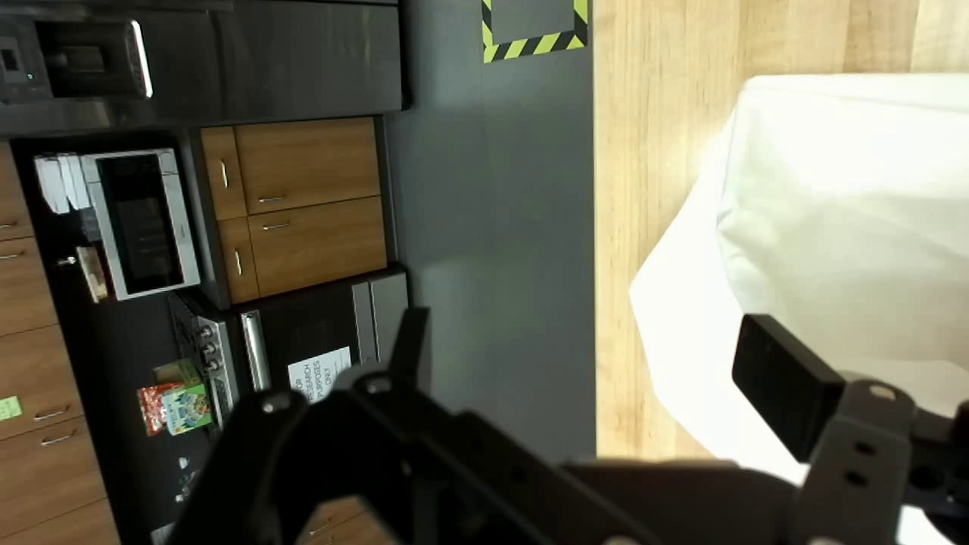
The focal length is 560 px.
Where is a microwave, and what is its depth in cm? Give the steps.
Position in the image: (132, 180)
Edge pixels: (126, 150), (155, 292)
Size in pixels = √((155 - 126)² + (292 - 150)²) = 145 px
Physical size ≈ 55.3 cm
Distance = focal length × physical size / size in pixels = 560 × 55.3 / 145 = 213.6 cm
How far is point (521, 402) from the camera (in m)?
2.176
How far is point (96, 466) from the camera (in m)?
2.284
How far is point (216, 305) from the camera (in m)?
2.229
